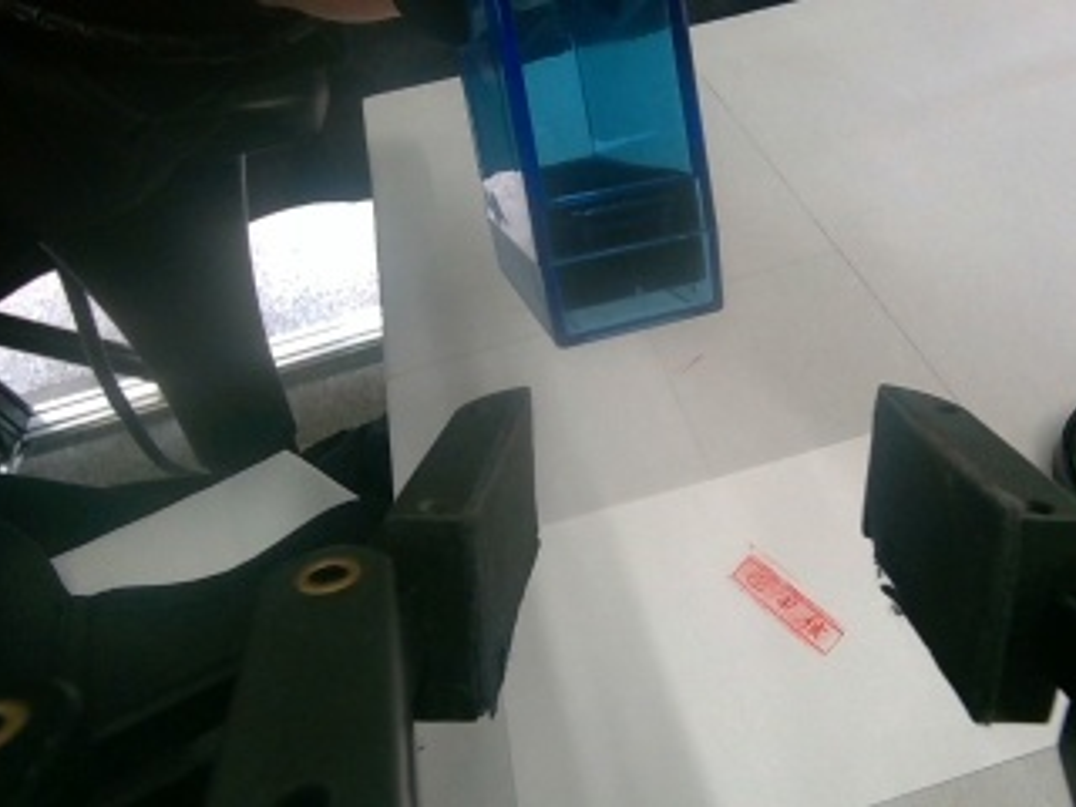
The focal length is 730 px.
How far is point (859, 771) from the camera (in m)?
0.18
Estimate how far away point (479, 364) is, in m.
0.30
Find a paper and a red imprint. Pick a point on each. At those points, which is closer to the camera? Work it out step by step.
Paper: pixel (210, 529), depth ≈ 29.6 cm
Red imprint: pixel (761, 580), depth ≈ 22.1 cm
Compare the depths: 22.1 < 29.6
Closer: red imprint
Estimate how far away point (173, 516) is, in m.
0.30
